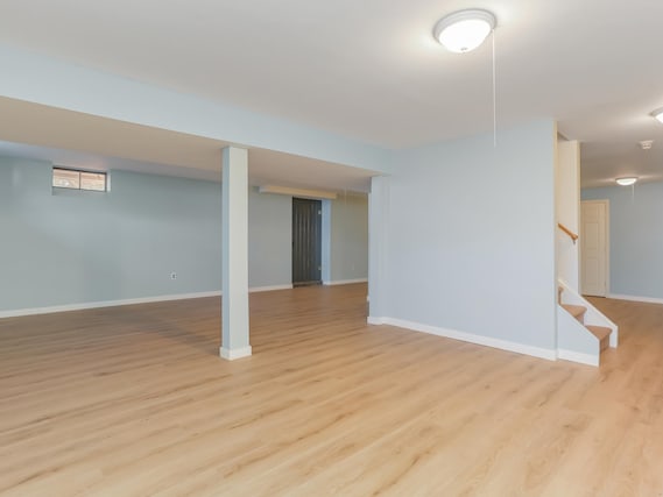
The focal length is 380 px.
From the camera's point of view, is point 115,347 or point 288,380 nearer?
point 288,380

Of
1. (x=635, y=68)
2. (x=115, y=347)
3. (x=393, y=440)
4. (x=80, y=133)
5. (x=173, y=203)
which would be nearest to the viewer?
(x=393, y=440)

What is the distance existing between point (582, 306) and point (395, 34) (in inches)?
151

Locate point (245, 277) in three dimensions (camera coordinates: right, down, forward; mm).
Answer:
(-896, 302, 3889)

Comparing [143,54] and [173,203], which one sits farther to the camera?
[173,203]

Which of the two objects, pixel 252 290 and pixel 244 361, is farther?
pixel 252 290

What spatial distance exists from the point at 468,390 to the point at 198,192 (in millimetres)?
6534

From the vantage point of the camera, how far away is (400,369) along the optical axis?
3.49 m

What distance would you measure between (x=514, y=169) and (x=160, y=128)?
3522 millimetres

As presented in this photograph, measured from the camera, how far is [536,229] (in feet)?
12.9

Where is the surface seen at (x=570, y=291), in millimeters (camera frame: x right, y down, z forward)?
(2788, 505, 4456)

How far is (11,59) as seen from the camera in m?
2.42

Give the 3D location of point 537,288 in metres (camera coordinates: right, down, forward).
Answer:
(2.12, 0.41, 3.92)

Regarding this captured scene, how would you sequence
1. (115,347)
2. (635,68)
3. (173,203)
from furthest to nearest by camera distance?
(173,203)
(115,347)
(635,68)

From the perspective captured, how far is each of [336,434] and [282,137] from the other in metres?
2.83

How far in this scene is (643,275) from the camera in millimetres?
7677

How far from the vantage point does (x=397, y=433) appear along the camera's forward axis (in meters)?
2.33

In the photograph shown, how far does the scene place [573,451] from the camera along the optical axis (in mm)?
2151

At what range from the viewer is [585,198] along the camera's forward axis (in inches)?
334

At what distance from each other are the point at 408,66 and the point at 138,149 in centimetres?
272

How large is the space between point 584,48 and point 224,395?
3432 millimetres

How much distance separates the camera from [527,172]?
398 centimetres

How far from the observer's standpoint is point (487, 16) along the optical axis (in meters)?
2.04
